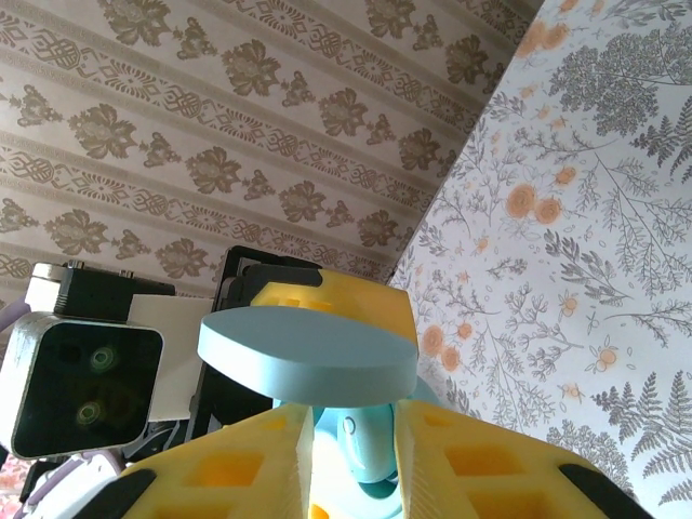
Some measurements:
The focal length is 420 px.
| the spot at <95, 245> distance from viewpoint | 572 millimetres |
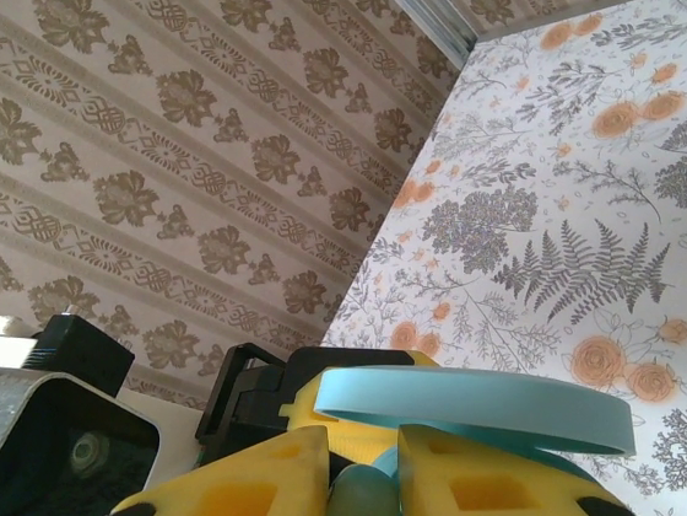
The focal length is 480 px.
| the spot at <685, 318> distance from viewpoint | 326 millimetres |
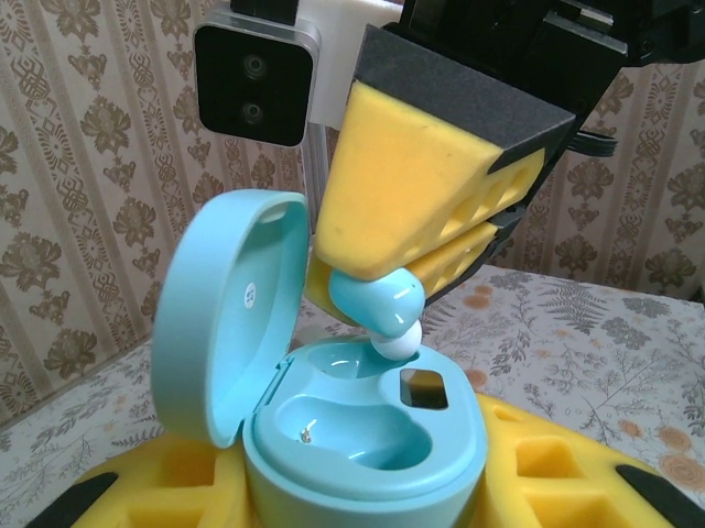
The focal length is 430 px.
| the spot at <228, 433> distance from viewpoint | 63 millimetres |
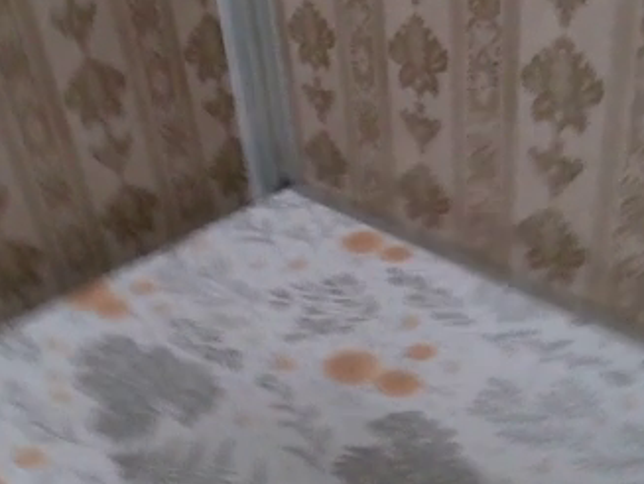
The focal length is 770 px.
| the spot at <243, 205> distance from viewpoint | 928 millimetres |
